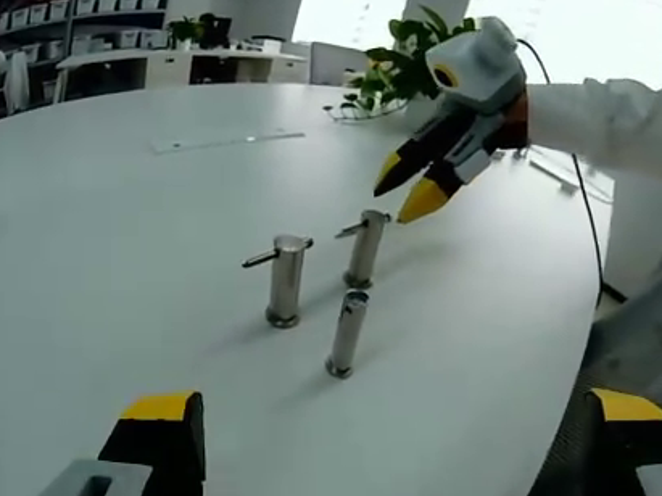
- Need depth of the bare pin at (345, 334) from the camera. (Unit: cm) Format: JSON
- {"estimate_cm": 18.8}
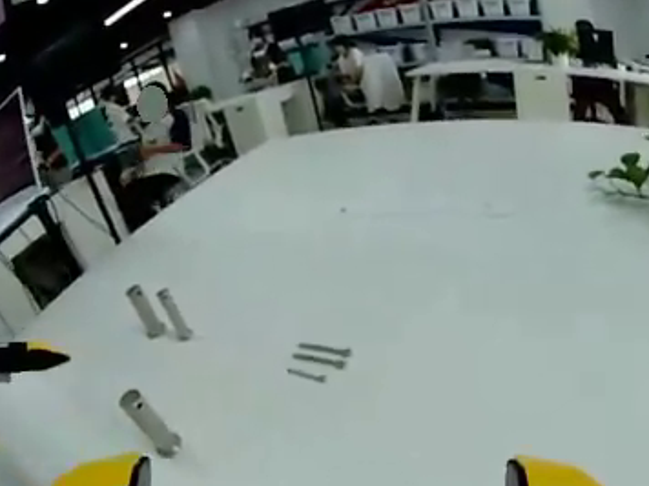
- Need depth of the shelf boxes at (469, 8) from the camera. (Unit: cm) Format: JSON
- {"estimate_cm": 407.7}
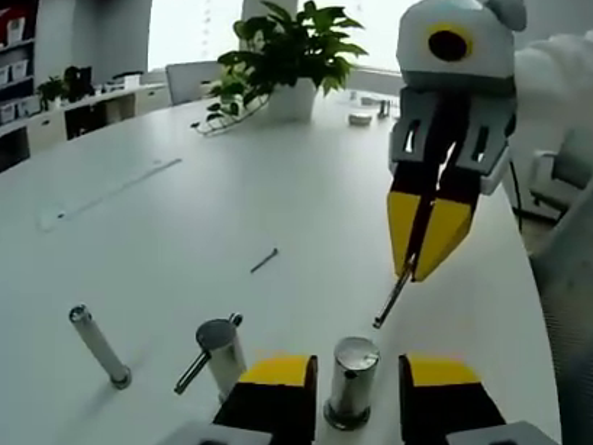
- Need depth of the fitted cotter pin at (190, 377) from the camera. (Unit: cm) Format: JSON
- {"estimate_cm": 11.5}
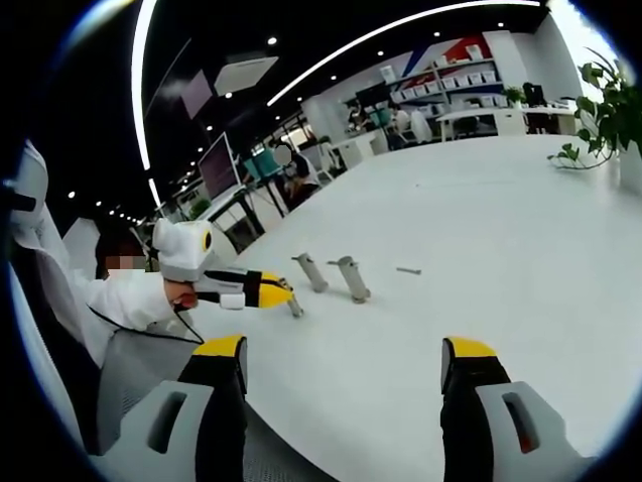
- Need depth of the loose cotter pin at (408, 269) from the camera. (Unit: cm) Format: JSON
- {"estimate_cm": 27.9}
